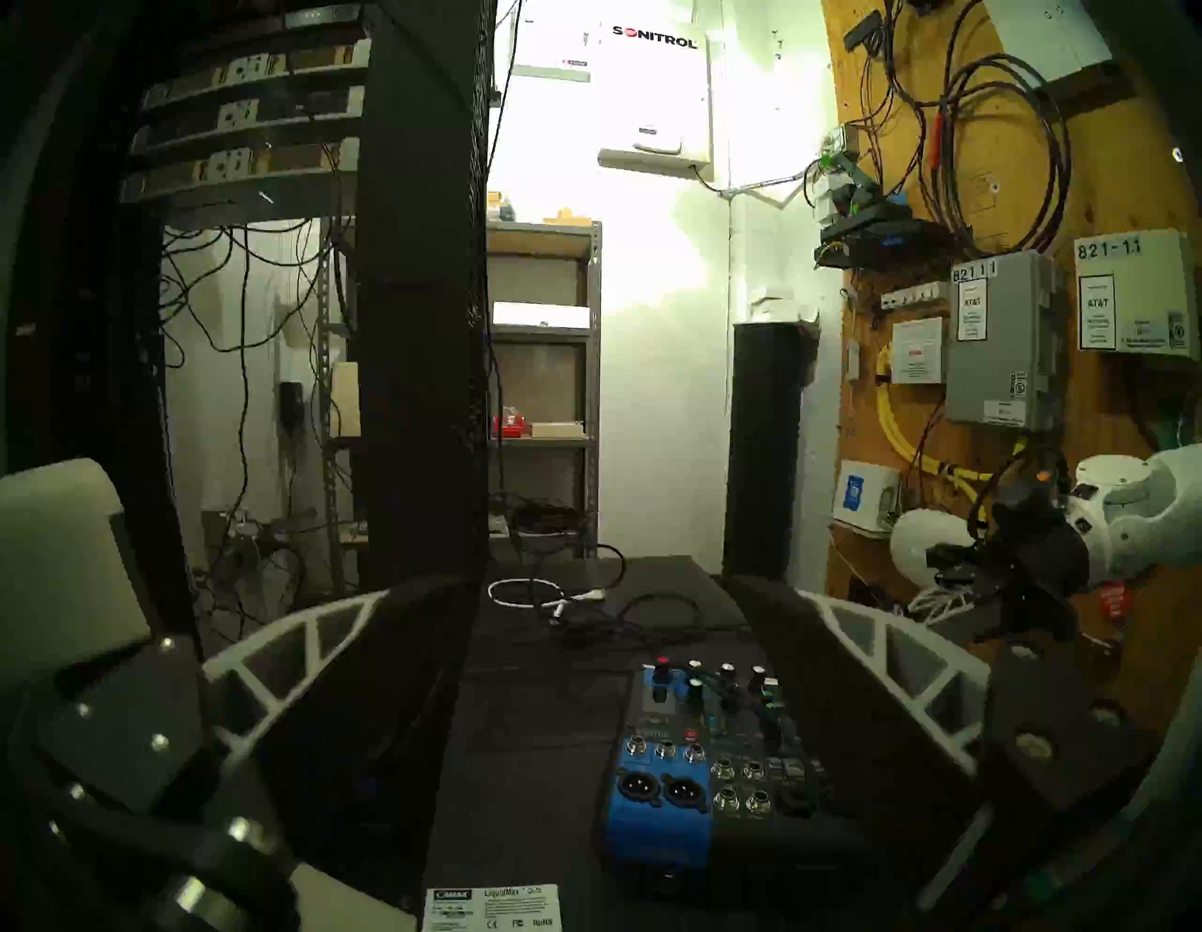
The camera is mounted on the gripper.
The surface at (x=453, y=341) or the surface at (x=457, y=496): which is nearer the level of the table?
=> The surface at (x=457, y=496).
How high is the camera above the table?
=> About 0.257 metres.
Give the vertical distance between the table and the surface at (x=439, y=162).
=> About 0.544 metres.
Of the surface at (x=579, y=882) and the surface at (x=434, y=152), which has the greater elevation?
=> The surface at (x=434, y=152).
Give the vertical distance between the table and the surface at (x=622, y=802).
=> About 0.053 metres.
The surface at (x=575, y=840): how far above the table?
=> About 0.000 metres.
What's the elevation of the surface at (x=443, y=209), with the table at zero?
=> About 0.484 metres.
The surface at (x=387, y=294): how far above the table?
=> About 0.378 metres.
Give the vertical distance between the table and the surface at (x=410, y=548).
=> About 0.055 metres.
